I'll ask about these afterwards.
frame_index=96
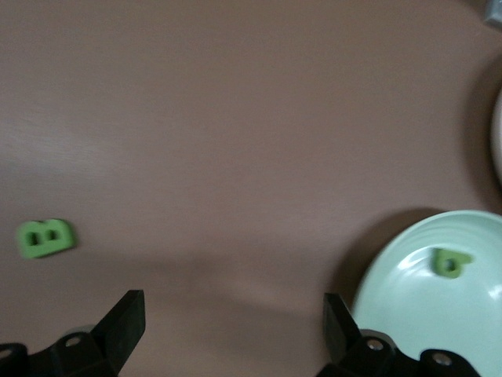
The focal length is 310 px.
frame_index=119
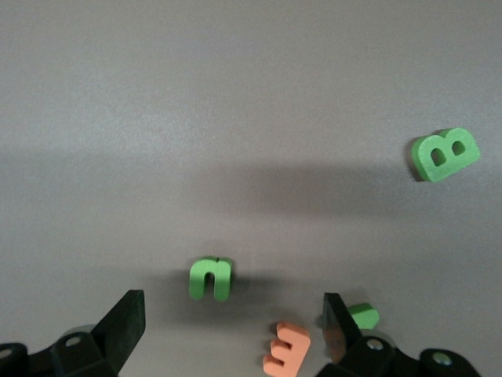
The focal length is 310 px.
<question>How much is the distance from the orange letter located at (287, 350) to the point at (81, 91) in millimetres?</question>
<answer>~194 millimetres</answer>
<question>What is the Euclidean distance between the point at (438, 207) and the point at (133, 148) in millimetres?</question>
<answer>~183 millimetres</answer>
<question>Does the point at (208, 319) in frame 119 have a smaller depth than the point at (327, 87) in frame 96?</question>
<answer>yes</answer>
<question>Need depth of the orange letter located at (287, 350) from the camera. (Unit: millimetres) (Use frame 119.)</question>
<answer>~181 millimetres</answer>
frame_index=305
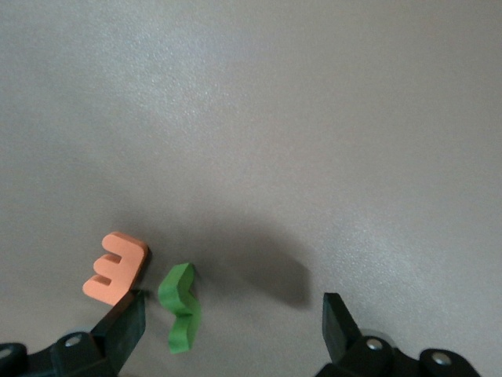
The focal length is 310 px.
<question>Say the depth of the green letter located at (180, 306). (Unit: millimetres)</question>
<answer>~129 millimetres</answer>
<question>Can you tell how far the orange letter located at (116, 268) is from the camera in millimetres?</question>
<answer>~146 millimetres</answer>
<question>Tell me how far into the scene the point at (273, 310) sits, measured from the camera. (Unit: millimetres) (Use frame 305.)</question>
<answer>~159 millimetres</answer>
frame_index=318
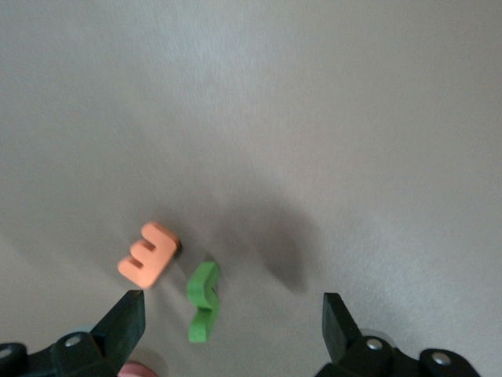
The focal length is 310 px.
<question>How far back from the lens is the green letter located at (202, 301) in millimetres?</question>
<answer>~143 millimetres</answer>
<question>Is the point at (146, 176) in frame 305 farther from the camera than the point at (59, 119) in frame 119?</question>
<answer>no</answer>
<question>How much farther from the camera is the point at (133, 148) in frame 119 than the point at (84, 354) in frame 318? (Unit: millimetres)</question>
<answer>77 millimetres</answer>
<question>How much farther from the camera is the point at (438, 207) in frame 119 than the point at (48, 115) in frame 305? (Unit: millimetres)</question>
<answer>38 millimetres</answer>
